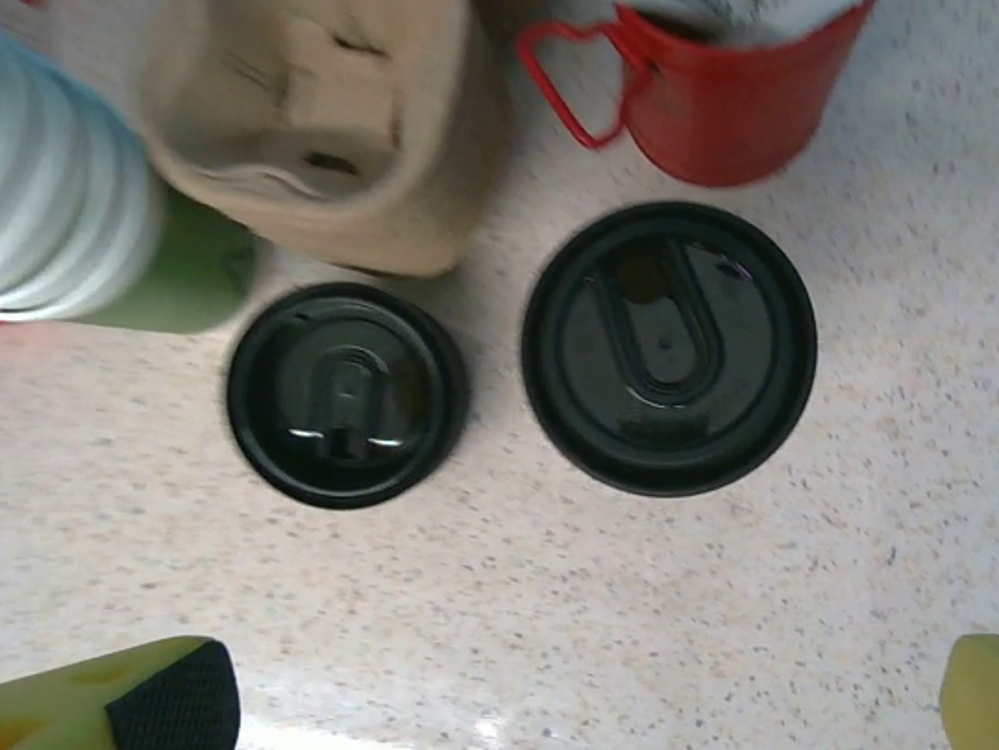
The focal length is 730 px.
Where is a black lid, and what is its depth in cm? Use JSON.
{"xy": [670, 339], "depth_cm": 20.5}
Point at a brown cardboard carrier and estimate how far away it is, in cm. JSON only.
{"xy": [324, 106], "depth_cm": 28.3}
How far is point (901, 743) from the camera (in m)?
0.302
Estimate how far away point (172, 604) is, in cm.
34.6
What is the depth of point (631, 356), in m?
0.206
